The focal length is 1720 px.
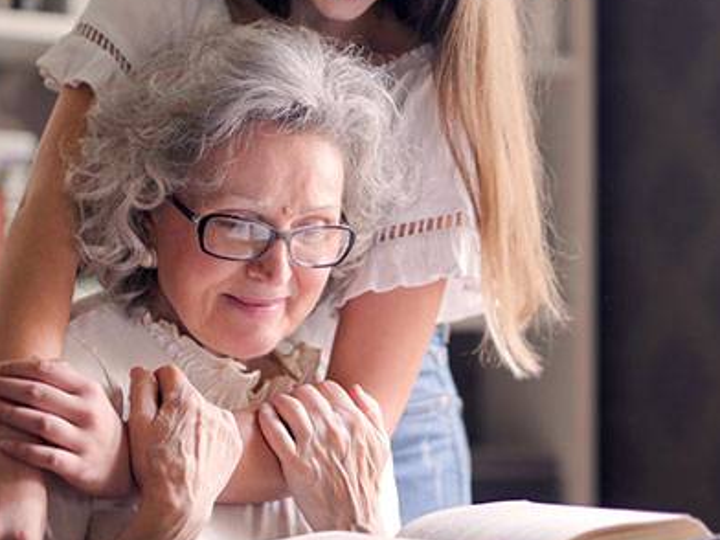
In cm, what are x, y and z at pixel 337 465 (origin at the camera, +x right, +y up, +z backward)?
(-2, -16, -144)

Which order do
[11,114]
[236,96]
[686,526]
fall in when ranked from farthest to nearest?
1. [11,114]
2. [236,96]
3. [686,526]

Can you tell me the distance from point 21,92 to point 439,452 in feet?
4.45

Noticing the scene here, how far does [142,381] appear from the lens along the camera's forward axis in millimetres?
1391

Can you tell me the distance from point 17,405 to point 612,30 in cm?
217

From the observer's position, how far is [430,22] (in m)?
1.74

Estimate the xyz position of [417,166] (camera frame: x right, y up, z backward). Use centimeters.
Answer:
(6, 10, -174)

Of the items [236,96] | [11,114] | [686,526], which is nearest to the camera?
[686,526]

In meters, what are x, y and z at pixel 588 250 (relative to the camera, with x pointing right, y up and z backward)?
(0.42, 0.04, -3.20)

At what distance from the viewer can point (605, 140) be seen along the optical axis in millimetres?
3312

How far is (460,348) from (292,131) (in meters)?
1.86

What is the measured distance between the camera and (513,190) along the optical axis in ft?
5.76

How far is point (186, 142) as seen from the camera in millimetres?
1499

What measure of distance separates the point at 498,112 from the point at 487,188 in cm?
8

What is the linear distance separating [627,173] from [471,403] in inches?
21.5

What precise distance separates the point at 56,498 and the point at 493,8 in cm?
68

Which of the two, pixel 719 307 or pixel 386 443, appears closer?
pixel 386 443

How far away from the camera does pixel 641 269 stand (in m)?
3.24

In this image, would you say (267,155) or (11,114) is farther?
(11,114)

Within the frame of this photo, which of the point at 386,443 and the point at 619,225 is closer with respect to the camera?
the point at 386,443

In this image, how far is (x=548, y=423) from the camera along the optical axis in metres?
3.25

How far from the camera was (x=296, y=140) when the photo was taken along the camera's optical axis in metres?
1.51

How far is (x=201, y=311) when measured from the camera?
4.99ft
